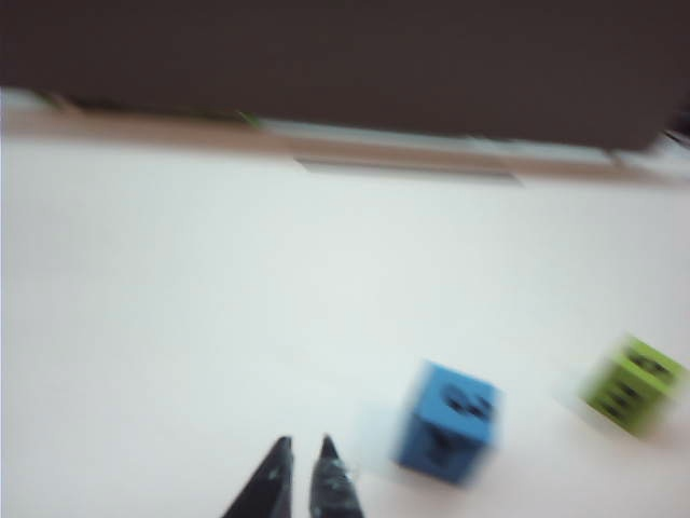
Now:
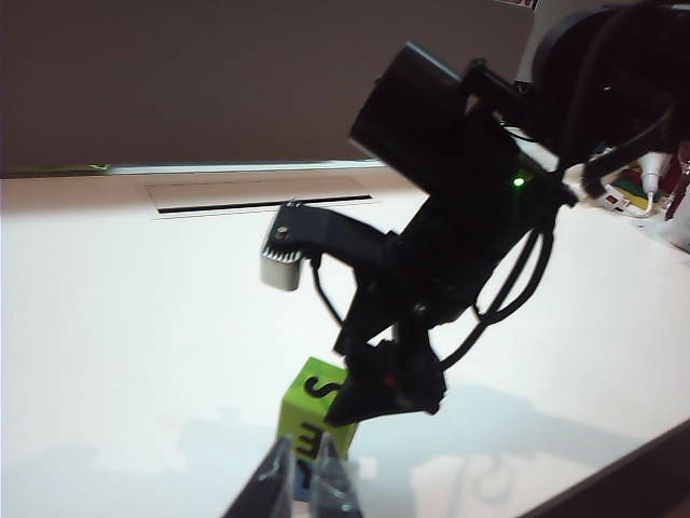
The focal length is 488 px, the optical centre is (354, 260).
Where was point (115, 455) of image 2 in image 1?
[247, 387]
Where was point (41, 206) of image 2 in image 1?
[195, 147]
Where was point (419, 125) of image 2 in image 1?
moved
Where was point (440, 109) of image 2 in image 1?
moved
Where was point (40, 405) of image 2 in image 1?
[178, 323]
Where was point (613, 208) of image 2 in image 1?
out of view
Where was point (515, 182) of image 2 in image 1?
moved
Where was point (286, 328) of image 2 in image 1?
[425, 295]
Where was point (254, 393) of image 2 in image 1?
[391, 354]
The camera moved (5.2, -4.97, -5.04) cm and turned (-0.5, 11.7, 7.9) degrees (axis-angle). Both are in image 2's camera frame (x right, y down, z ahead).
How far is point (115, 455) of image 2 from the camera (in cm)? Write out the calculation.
Same point in image 1: (247, 387)
Lens distortion: small
With the camera's turn undone = (247, 387) rotated by (0.5, -11.7, -7.9) degrees = (157, 412)
Disparity in y = 412 − 455 = -43 px
Pixels from centre = 412 − 260 = 152 px
Depth = (focal length × move down − pixels from centre × move ahead) ÷ disparity = (488 × (-4.97) − 152 × (-5.04)) ÷ (-43) = (-2425.36 − (-766.08)) ÷ (-43) = -1659.28 ÷ (-43) = 38.6 cm
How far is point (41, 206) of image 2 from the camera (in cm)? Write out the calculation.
Same point in image 1: (195, 147)
Lens distortion: small
With the camera's turn undone = (195, 147) rotated by (0.5, -11.7, -7.9) degrees = (58, 164)
Disparity in y = 164 − 206 = -42 px
Pixels from centre = 164 − 260 = -96 px
Depth = (focal length × move down − pixels from centre × move ahead) ÷ disparity = (488 × (-4.97) − (-96) × (-5.04)) ÷ (-42) = (-2425.36 − 483.84) ÷ (-42) = -2909.2 ÷ (-42) = 69.3 cm
